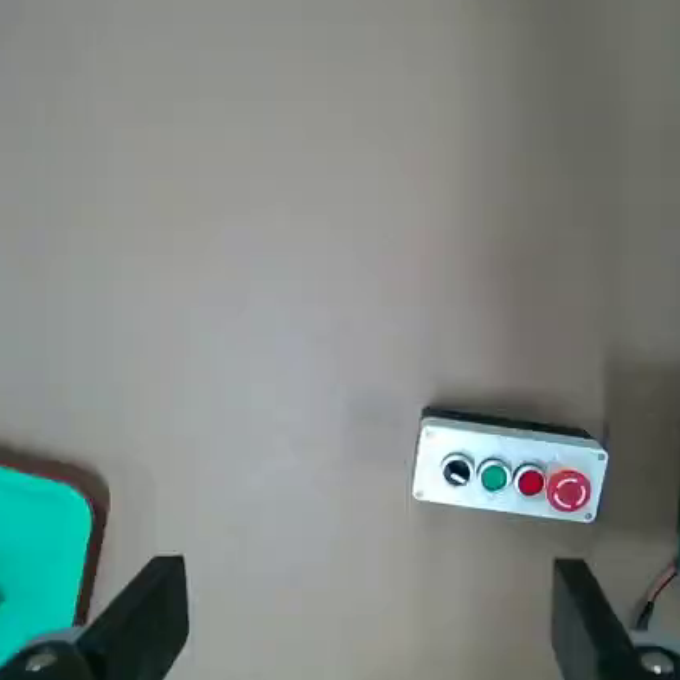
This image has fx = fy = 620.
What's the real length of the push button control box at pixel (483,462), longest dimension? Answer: It's about 17.0 cm long.
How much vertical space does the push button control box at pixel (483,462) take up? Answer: Its top is 8.5 cm up.
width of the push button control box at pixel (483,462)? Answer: I'd estimate 8.3 cm.
